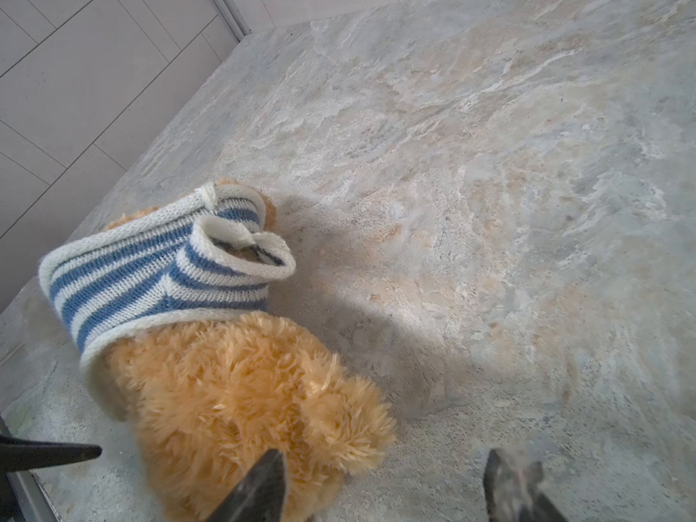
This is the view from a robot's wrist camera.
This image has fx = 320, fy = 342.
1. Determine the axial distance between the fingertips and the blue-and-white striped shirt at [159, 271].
101 mm
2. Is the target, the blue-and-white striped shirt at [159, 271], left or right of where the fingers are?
Left
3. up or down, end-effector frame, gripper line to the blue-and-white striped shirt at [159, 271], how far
Up by 12 mm
